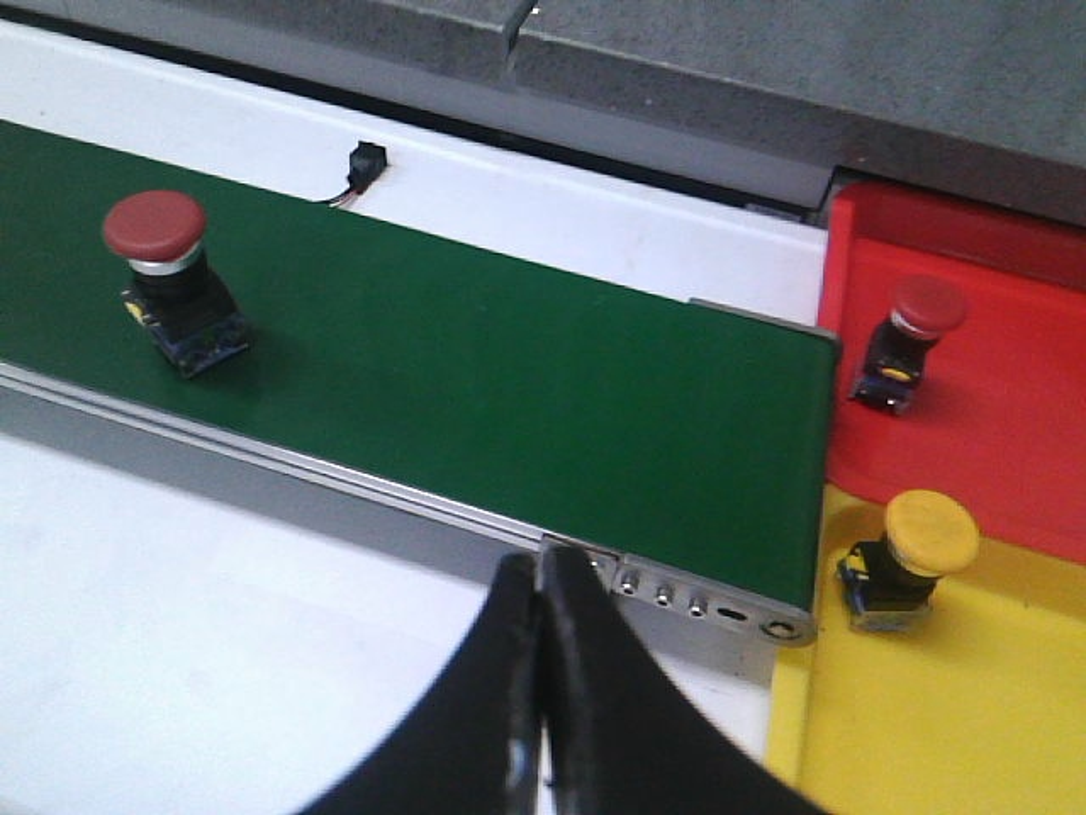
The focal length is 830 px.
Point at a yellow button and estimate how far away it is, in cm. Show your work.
Location: (934, 533)
Opposite edges: (888, 533), (978, 533)
Apparent size = 978 − 888 = 90 px
Actual size ≈ 3.6 cm
Distance from the camera = focal length × actual size / apparent size = 830 × 3.6 / 90 = 33.2 cm
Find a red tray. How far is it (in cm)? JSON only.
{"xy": [990, 433], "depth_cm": 47.4}
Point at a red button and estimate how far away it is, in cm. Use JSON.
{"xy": [156, 224], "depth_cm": 33.6}
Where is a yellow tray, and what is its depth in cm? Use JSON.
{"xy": [956, 713], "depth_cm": 37.5}
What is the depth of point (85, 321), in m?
0.40
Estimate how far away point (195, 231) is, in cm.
34.0
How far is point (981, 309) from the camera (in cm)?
53.1
